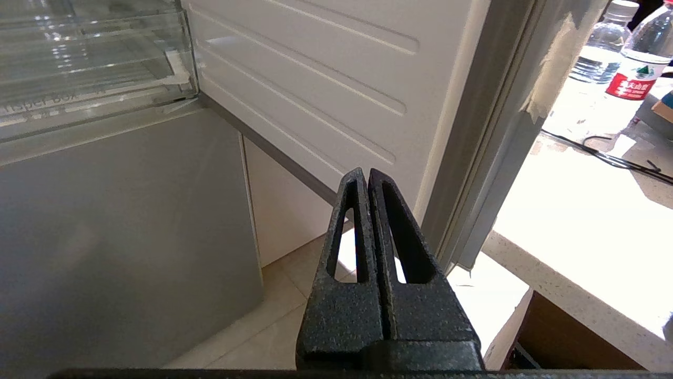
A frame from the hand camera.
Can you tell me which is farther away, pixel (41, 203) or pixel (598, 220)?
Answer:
pixel (41, 203)
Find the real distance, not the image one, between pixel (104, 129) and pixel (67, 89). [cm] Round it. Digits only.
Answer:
9
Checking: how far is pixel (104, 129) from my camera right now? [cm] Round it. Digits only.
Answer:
59
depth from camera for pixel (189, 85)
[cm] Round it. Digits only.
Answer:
65
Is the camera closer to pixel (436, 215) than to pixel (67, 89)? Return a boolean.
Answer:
True
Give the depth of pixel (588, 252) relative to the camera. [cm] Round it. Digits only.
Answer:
36
